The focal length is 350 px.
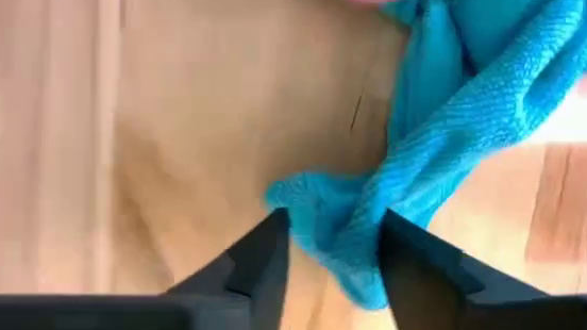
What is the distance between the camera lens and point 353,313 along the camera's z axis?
0.150m

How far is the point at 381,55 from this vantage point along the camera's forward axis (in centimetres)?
13.4

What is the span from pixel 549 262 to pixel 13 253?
0.230 m

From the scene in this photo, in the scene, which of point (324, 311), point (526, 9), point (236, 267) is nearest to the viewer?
point (236, 267)

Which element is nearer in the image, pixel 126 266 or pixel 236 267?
pixel 236 267

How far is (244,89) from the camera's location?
0.416 feet

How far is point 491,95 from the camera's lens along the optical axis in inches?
3.90

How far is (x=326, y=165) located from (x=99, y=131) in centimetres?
8.1

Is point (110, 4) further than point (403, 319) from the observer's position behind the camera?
Yes

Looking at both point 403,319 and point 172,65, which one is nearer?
point 403,319

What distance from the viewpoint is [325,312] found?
0.147 metres

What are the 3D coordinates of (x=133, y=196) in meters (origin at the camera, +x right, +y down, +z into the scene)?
(-0.057, 0.011, 0.126)

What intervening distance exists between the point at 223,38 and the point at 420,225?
0.097m

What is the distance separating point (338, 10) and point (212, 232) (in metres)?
0.096

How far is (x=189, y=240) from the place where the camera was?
13.2 centimetres

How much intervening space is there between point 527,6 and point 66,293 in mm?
185

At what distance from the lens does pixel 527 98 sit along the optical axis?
107mm

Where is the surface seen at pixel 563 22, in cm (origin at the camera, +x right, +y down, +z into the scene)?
(8.2, -4.3, 10.2)

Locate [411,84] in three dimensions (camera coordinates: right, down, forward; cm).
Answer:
(4.3, -2.9, 12.5)

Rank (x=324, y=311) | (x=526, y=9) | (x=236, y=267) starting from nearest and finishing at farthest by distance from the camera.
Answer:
(x=236, y=267)
(x=526, y=9)
(x=324, y=311)

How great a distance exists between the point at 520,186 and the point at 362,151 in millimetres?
82

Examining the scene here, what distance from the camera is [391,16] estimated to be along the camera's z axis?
0.131m

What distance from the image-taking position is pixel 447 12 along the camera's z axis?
0.121 m
